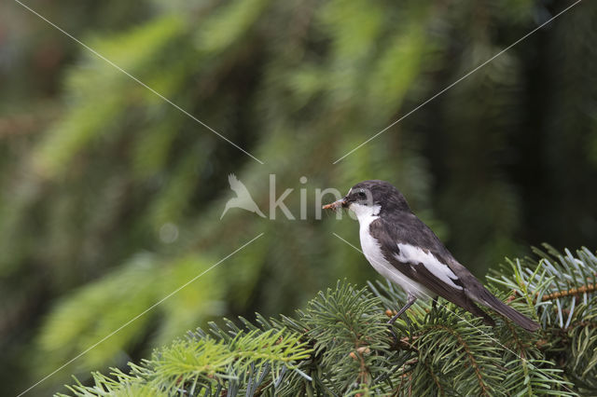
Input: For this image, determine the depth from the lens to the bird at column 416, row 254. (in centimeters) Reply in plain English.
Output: The bird at column 416, row 254 is at a depth of 42.5 centimeters.
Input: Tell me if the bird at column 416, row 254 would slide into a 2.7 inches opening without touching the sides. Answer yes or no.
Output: yes
